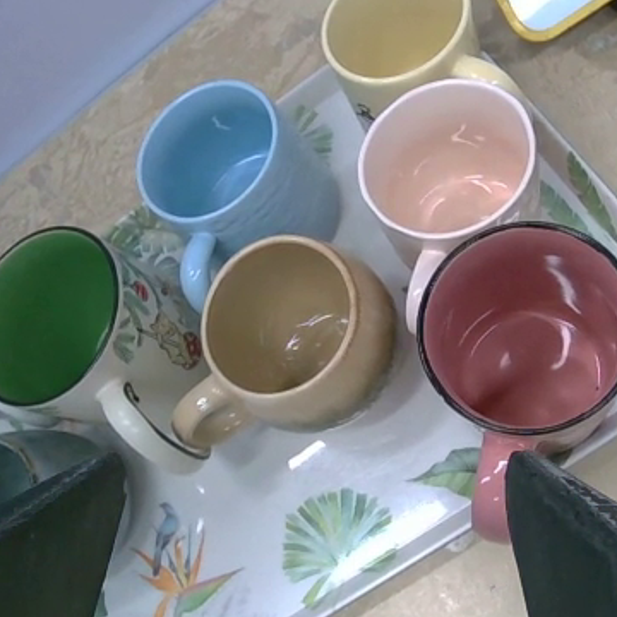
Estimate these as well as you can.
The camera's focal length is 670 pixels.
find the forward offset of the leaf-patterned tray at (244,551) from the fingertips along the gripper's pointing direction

approximately 103mm

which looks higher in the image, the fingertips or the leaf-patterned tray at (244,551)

the fingertips

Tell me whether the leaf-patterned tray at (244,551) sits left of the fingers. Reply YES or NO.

YES

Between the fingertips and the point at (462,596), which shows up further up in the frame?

the fingertips

